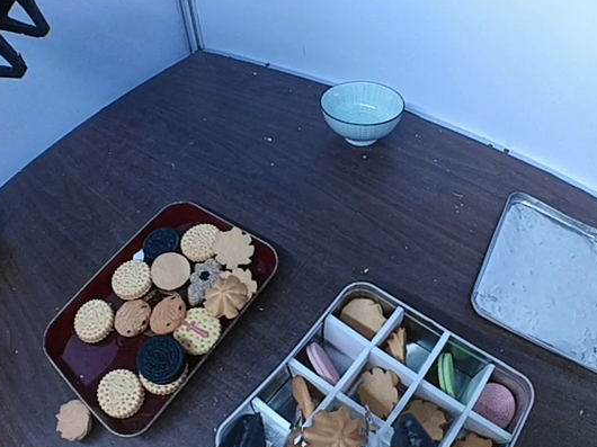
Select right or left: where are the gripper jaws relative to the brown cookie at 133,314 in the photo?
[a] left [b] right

b

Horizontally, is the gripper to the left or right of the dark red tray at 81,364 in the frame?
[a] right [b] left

a

